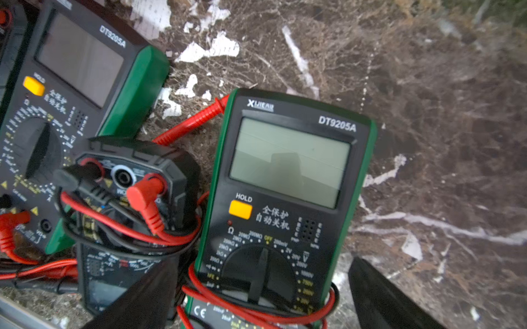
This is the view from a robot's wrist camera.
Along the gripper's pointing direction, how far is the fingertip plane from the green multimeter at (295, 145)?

2.5 cm.

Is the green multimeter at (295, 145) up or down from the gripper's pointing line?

Up.

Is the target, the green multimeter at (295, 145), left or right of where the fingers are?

Right.

